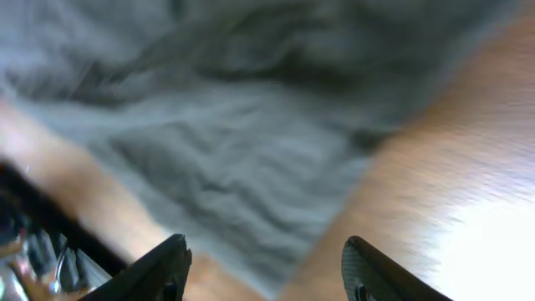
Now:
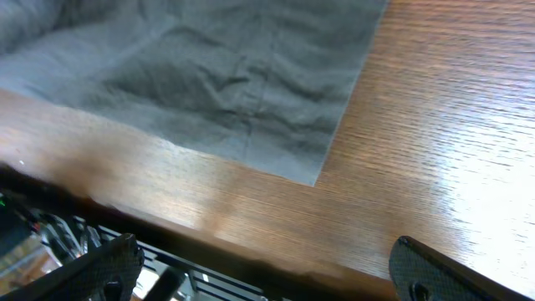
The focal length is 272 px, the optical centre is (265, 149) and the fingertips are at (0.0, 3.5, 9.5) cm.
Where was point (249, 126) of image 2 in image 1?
[222, 233]
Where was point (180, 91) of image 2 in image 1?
[169, 177]
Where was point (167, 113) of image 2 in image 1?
[154, 192]
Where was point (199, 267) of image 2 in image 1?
out of view
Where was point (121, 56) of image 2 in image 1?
[130, 127]
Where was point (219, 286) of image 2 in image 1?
out of view
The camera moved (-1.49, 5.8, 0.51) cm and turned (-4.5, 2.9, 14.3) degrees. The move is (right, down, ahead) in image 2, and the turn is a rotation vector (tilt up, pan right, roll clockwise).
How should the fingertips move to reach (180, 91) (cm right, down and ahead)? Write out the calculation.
In image 1: (169, 177)
Lens distortion: small
Corrected for the turn = (169, 177) rotated by (4.5, -2.9, -14.3) degrees = (162, 181)
Disparity in y = 181 - 91 = 90 px
Pixels from centre = 181 - 149 = 32 px
Depth = (focal length * move down - pixels from centre * move ahead) / disparity = (272 * 5.8 - 32 * 0.51) / 90 = (1577.6 - 16.32) / 90 = 1561.28 / 90 = 17.3 cm
Right of the camera = (x - centre x) * depth / focal length = (180 - 265) * 17.3 / 272 = -5.4 cm
Down from the camera = (y - centre y) * depth / focal length = (91 - 149) * 17.3 / 272 = -3.7 cm
Offset = (right, down, depth) - fingertips = (-5.4, -3.7, 17.3) - (0.0, 3.5, 9.5) = (-5.4, -7.2, 7.8) cm
Between the fingers? no
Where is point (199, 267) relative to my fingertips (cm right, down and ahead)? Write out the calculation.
In image 1: out of view, so can't triangulate
Depth: about 27.0 cm
Right of the camera = (x - centre x) * depth / focal length = (199 - 265) * 27.0 / 272 = -6.6 cm
Down from the camera = (y - centre y) * depth / focal length = (267 - 149) * 27.0 / 272 = 11.7 cm
Offset = (right, down, depth) - fingertips = (-6.6, 11.7, 27.0) - (0.0, 3.5, 9.5) = (-6.6, 8.2, 17.5) cm
Between the fingers? no
